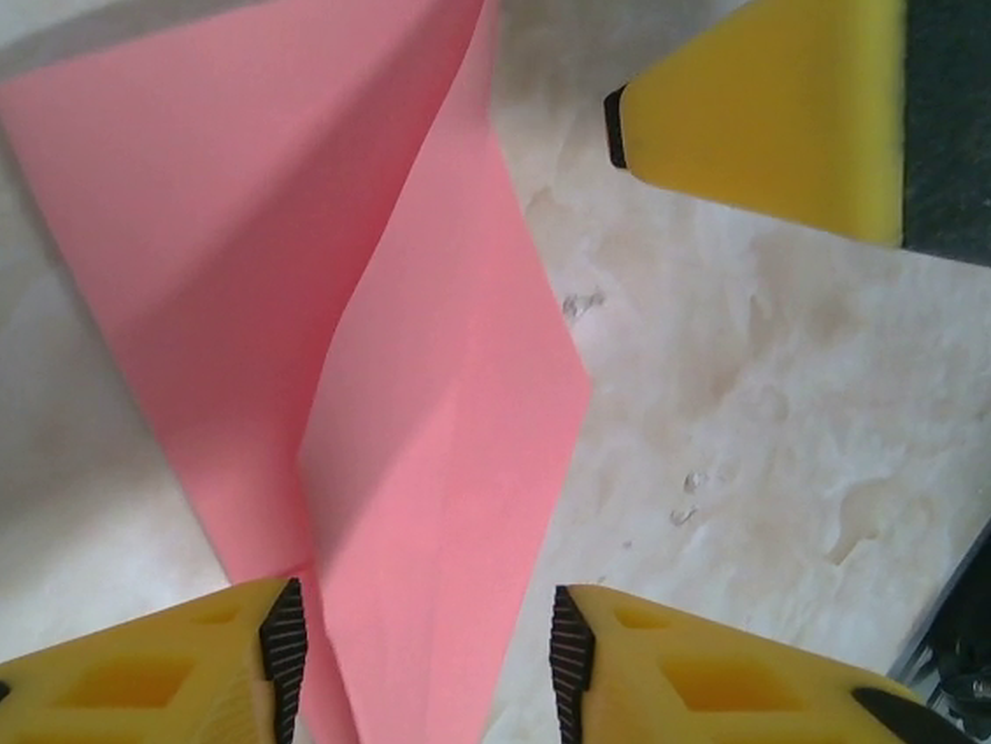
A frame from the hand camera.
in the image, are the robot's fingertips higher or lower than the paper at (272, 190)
Lower
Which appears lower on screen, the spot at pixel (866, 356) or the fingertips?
The fingertips
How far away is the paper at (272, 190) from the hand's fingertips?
About 8.6 cm
